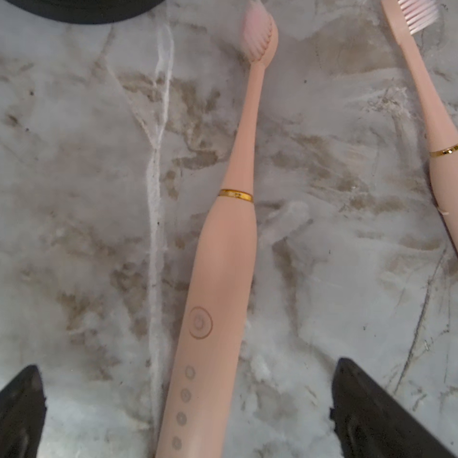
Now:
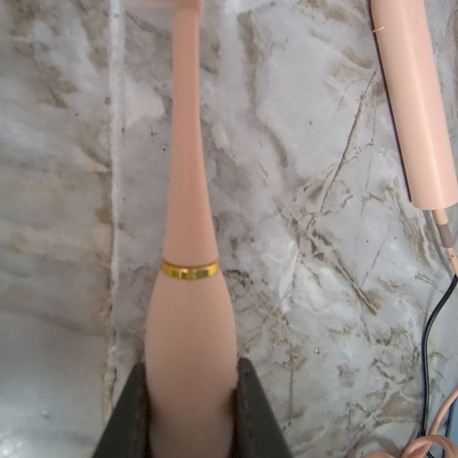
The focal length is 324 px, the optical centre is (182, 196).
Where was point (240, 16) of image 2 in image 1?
[275, 245]
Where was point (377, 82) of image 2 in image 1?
[449, 260]
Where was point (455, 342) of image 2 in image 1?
out of view
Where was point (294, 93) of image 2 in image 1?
[342, 303]
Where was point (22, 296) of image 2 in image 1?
out of view
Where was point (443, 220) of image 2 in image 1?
out of view
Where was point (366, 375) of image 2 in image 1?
out of view
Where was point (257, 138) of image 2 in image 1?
[301, 361]
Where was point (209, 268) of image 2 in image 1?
out of view
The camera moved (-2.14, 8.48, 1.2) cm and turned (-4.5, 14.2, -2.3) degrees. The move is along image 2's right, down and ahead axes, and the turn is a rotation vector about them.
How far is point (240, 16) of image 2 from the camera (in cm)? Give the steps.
Same point in image 1: (275, 245)
Lens distortion: small, but non-square pixels can throw off triangulation
Depth ≈ 14.4 cm
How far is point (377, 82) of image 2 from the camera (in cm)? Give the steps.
Same point in image 1: (449, 260)
Lens distortion: small, but non-square pixels can throw off triangulation
Depth ≈ 19.3 cm
